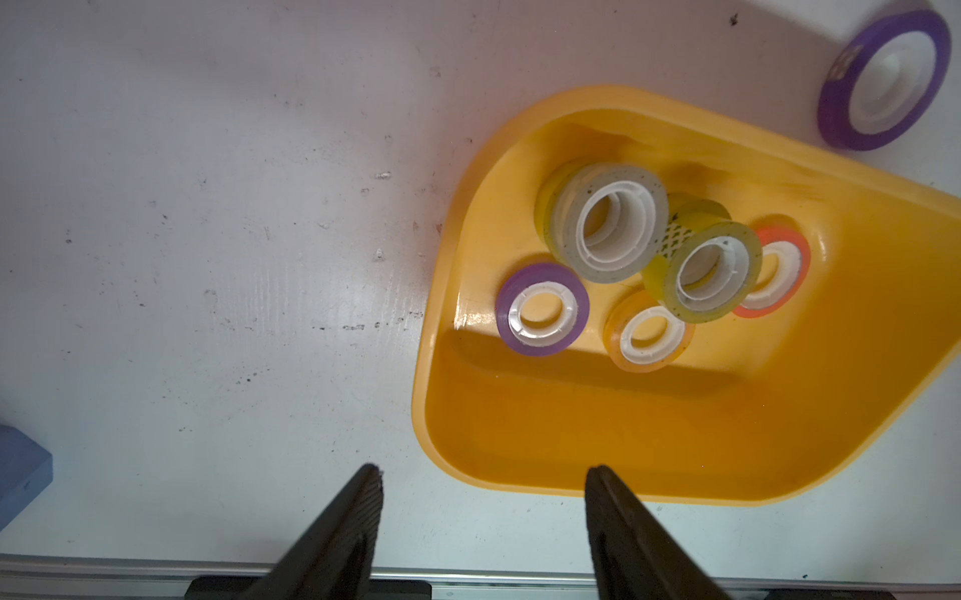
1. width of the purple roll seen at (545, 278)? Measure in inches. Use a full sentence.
The true width of the purple roll seen at (545, 278) is 2.1 inches.
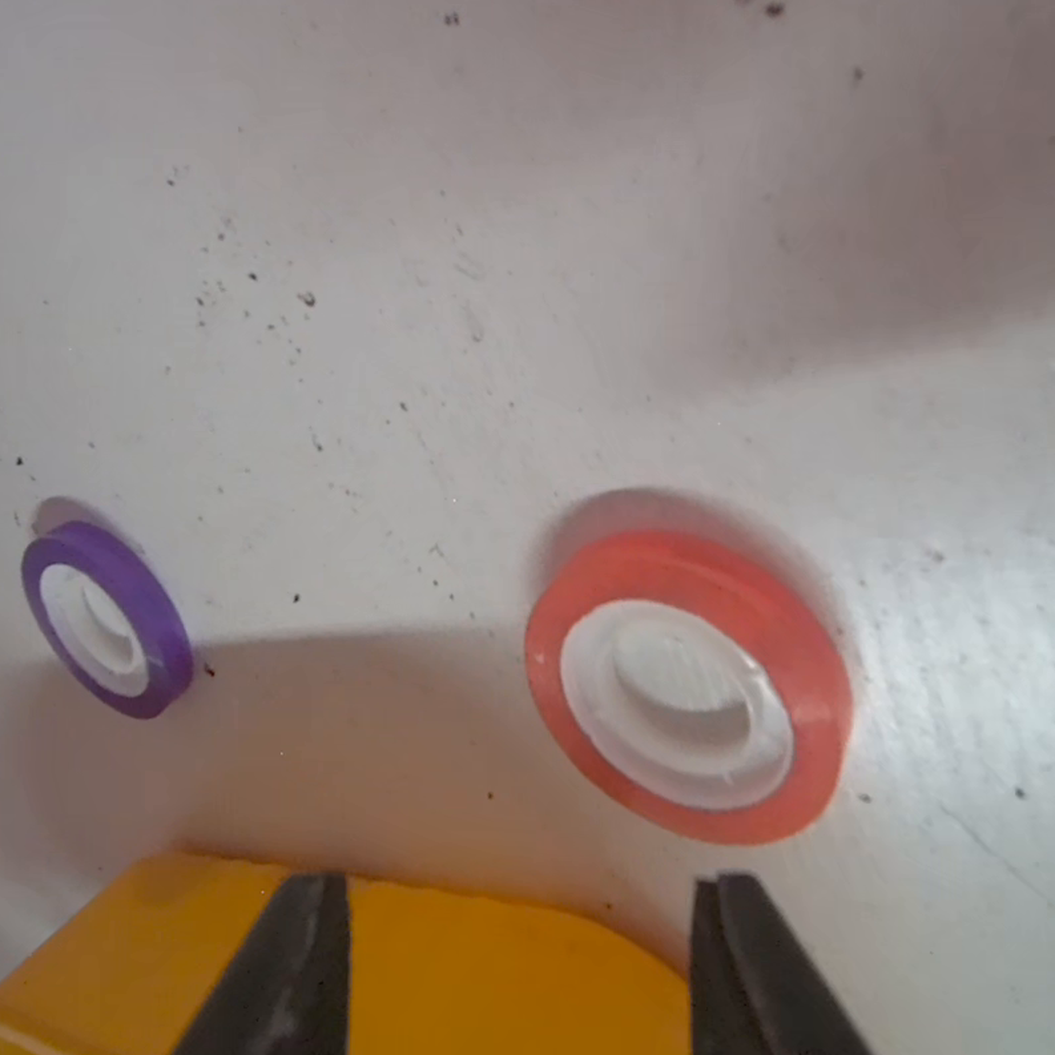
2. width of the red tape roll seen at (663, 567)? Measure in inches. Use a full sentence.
The true width of the red tape roll seen at (663, 567) is 2.1 inches.
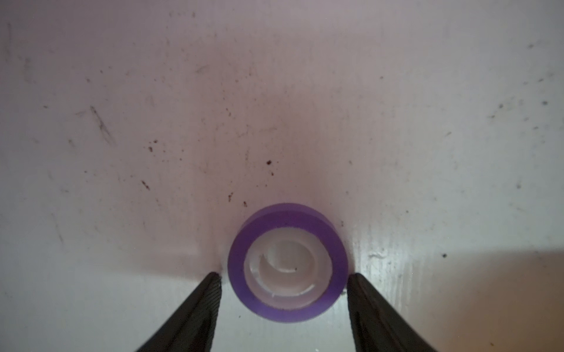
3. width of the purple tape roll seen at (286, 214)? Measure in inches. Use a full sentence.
The true width of the purple tape roll seen at (286, 214) is 2.2 inches.
